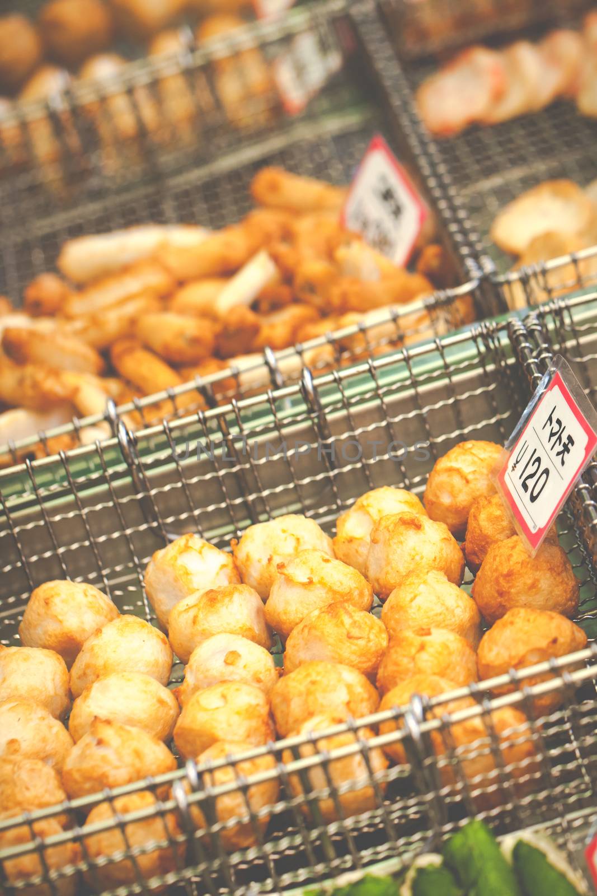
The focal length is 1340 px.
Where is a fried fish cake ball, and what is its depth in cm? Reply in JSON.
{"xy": [113, 758], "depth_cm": 57.0}
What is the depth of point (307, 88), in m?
1.179
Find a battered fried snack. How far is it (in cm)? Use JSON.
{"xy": [238, 796], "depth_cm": 55.3}
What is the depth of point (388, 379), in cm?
75.2
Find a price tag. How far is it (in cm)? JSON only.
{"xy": [384, 204], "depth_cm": 93.4}
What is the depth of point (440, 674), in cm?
57.6
